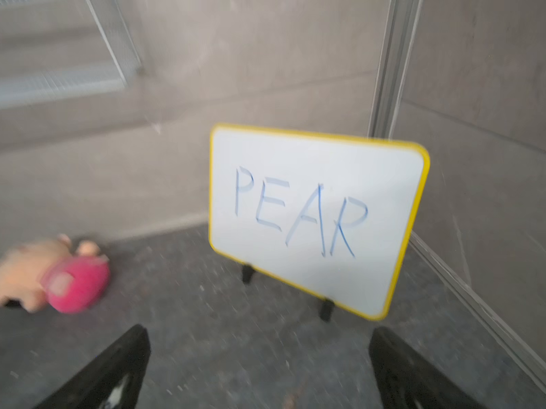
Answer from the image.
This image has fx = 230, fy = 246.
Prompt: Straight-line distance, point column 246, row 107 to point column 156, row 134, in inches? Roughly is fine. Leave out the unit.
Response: 7

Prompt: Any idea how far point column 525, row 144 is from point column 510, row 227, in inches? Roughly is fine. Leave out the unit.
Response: 4

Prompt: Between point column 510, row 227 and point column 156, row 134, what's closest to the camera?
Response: point column 510, row 227

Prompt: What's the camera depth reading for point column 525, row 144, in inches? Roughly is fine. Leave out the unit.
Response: 12

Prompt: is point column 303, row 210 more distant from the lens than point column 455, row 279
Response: no

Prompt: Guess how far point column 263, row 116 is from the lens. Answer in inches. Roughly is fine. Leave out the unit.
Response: 18

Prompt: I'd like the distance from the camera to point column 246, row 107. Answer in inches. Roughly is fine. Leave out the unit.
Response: 17

